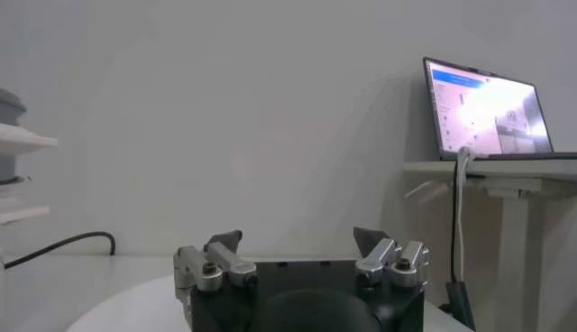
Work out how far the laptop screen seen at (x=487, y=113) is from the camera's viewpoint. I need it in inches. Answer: 26.9 inches
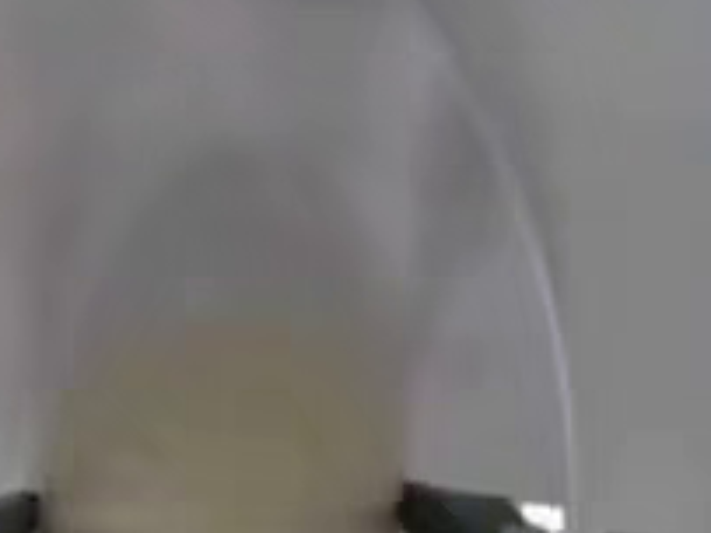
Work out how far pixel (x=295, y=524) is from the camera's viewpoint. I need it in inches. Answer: 9.4 inches
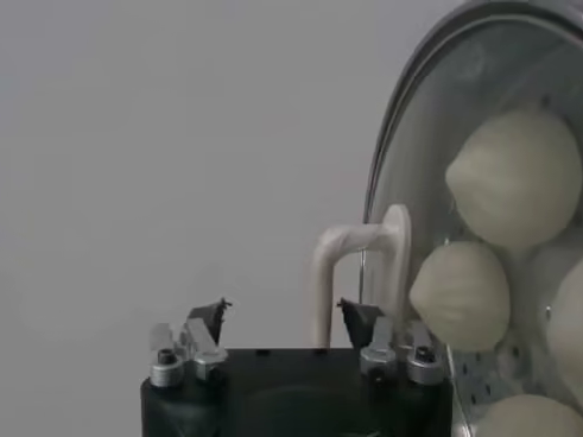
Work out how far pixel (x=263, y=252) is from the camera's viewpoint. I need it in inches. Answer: 19.0 inches
